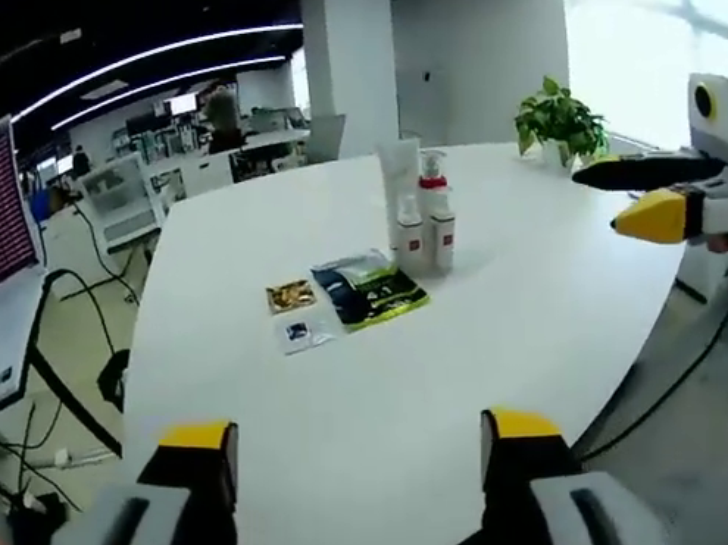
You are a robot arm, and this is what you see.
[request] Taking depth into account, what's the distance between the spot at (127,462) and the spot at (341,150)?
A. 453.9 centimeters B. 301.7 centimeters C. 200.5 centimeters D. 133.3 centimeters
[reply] B.
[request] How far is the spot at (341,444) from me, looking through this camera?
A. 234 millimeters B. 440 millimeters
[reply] A.
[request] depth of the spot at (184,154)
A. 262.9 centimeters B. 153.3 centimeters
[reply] A.
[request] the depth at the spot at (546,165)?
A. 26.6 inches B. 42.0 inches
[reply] B.
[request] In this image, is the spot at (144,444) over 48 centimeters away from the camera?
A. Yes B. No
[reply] B.
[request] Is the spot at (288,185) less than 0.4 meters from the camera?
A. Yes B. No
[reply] B.
